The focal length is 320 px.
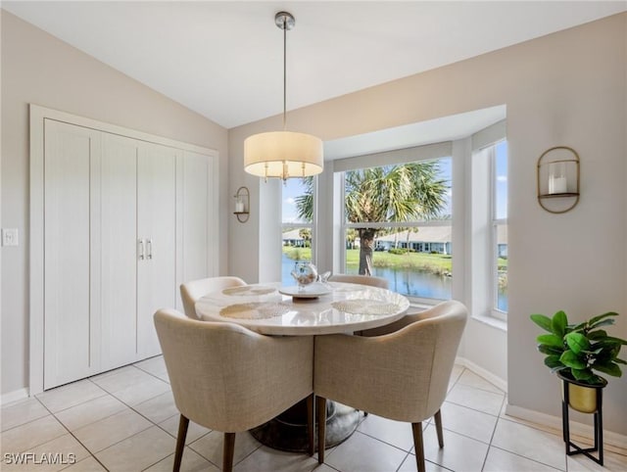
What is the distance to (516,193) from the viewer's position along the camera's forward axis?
2025 mm

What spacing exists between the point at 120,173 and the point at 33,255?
35.3 inches

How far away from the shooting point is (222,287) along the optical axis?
8.38 feet

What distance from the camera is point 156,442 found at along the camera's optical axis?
1.79 m

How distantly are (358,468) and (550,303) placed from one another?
1.47m

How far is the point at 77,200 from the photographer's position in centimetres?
253

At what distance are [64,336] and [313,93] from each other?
2851mm

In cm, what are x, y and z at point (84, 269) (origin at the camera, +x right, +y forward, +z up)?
(-186, 258, -27)

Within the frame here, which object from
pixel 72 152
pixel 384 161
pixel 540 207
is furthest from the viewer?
pixel 384 161

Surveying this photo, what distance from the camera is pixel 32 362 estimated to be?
231 centimetres

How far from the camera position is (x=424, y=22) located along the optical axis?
1.93m

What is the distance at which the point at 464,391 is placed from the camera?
2371mm

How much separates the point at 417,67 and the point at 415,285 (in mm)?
1973

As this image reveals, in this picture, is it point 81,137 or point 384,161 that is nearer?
point 81,137

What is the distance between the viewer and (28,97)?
2275 mm

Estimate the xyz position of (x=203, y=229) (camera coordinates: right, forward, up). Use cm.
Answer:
(-120, 346, 7)

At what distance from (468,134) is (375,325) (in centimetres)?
204

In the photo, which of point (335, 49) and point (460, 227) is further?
point (460, 227)

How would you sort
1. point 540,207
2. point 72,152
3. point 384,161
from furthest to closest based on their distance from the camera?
point 384,161 → point 72,152 → point 540,207

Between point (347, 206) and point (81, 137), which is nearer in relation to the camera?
point (81, 137)

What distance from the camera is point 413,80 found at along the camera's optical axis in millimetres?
2447

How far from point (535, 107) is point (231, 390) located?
2.31m

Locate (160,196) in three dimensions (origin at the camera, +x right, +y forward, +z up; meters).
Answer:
(-1.47, 3.05, 0.38)
